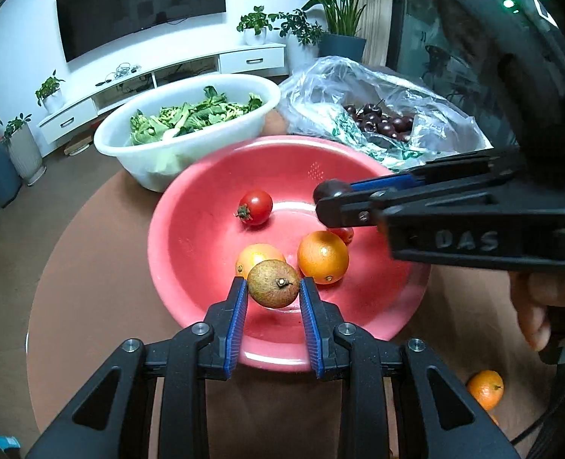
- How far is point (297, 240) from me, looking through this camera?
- 8.7 inches
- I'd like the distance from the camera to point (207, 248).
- 7.8 inches
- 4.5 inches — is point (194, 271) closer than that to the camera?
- nope
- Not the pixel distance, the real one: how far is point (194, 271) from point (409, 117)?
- 14.7 inches
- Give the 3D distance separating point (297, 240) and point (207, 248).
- 3.3 inches
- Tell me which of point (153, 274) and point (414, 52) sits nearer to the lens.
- point (153, 274)
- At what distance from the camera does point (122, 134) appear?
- 10.5 inches
